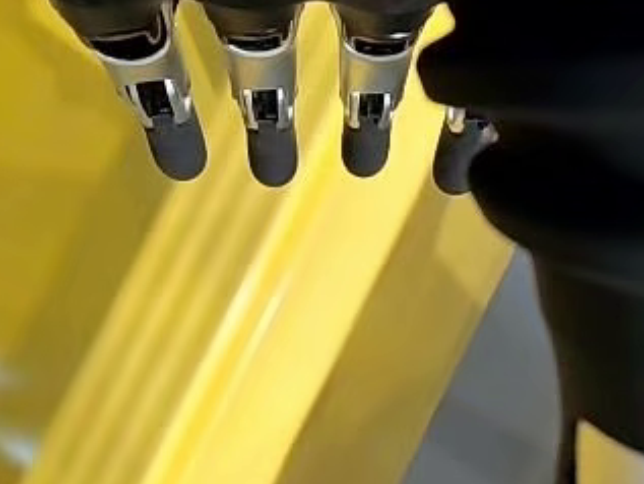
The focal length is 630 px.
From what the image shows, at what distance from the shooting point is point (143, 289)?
0.206 m

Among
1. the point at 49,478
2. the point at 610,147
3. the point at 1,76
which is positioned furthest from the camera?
the point at 1,76

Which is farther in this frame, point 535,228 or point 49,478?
point 49,478

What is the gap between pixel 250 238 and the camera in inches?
8.01

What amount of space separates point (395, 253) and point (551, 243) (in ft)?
0.826

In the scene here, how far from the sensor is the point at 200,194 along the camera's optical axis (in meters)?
0.212

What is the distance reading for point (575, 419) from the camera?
0.066 meters

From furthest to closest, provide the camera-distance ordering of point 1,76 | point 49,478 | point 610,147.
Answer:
point 1,76 → point 49,478 → point 610,147

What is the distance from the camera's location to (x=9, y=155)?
1.554 ft

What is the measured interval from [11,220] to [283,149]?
39.3 centimetres

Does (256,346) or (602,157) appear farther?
(256,346)

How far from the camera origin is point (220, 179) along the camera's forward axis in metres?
0.212

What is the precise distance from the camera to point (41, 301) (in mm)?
539

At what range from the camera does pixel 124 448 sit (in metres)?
0.189

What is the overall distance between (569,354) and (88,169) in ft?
1.756

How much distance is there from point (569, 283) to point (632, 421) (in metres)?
0.015

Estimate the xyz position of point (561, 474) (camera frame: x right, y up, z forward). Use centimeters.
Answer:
(2.8, -2.8, 7.4)

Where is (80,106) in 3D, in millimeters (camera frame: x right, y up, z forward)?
(-195, 108, 522)

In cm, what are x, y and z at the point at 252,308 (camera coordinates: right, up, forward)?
(-2.2, -2.1, 20.2)

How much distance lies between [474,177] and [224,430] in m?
0.165

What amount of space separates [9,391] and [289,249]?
43.4 centimetres

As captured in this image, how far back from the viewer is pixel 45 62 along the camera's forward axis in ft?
1.580

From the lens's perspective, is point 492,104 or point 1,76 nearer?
point 492,104
